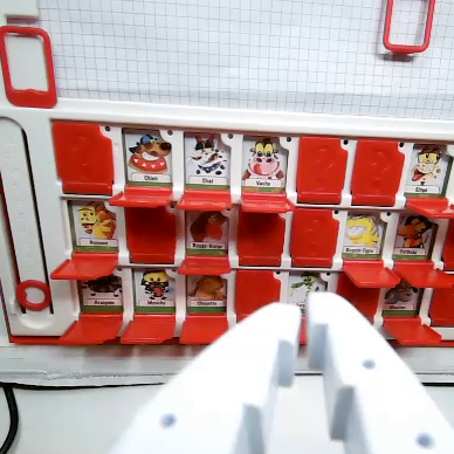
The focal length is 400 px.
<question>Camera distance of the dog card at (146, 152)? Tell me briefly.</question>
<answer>The dog card at (146, 152) sits about 8.7 inches away.</answer>
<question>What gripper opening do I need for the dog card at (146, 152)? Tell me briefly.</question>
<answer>That'd be about 0.9 inches.</answer>
